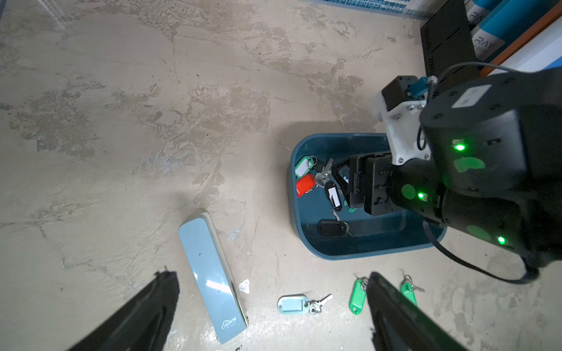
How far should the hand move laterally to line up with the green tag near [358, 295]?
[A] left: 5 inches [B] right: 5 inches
B
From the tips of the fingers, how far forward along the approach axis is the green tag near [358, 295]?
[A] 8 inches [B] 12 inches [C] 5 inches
C
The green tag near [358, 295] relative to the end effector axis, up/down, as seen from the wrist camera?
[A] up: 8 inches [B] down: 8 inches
B
